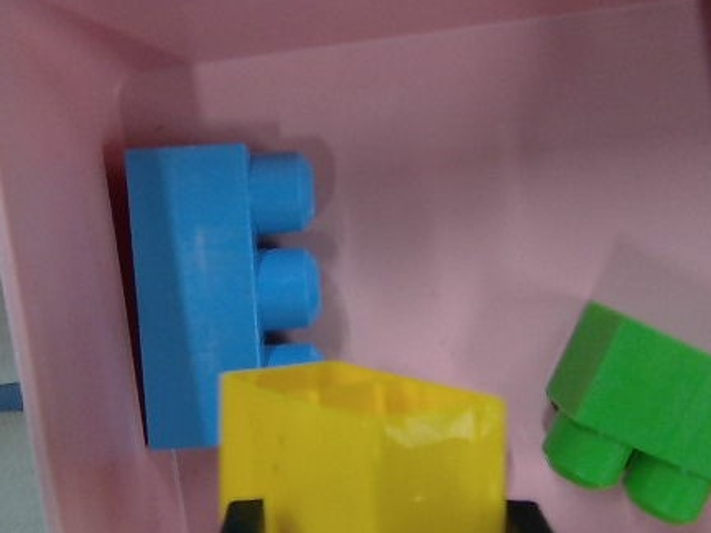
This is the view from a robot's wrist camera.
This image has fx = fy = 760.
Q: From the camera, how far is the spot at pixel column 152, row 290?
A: I'd estimate 23.7 centimeters.
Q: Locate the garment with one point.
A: I'd need a view that shows the garment, and this one doesn't.
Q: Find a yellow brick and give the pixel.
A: column 362, row 497
